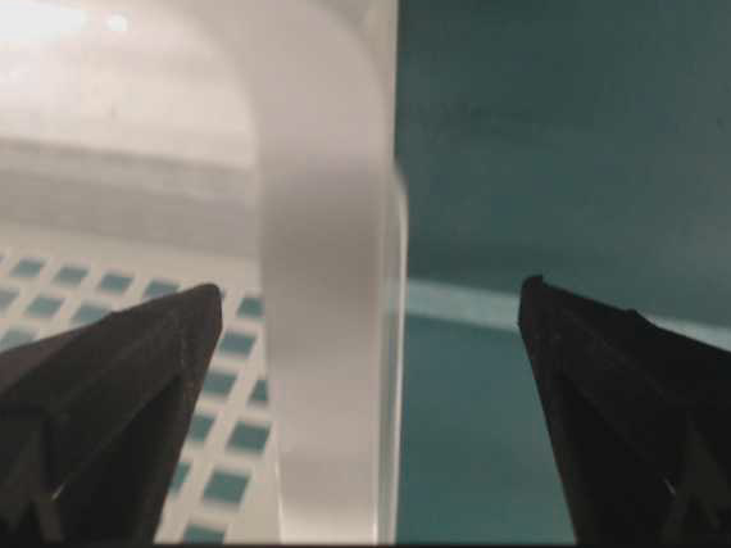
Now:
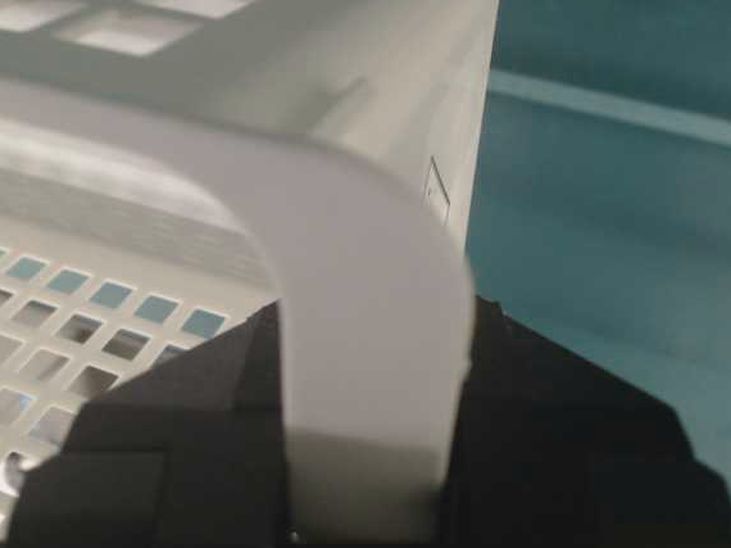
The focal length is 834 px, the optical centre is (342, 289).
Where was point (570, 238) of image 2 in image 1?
[411, 497]
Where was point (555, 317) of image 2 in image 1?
out of view
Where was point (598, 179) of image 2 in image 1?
[431, 418]
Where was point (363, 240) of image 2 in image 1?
out of view
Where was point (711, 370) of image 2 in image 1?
out of view
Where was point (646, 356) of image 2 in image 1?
out of view
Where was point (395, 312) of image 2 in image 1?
out of view
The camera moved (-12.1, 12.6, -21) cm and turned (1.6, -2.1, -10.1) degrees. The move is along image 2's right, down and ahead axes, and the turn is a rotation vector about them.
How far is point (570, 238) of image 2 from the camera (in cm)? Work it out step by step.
In image 1: (411, 497)
Lens distortion: small
With the camera's turn undone = (411, 497) rotated by (-1.6, 2.1, 10.1) degrees = (402, 534)
Disparity in y = 534 − 238 = 296 px
Pixels from centre = 534 − 289 = 245 px
Depth = (focal length × move down − pixels from centre × move ahead) / disparity = (834 × 12.6 − 245 × (-21)) / 296 = (10508.4 − (-5145)) / 296 = 15653.4 / 296 = 52.9 cm
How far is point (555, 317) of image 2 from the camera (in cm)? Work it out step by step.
In image 1: out of view, so can't triangulate
Depth ≈ 55.9 cm
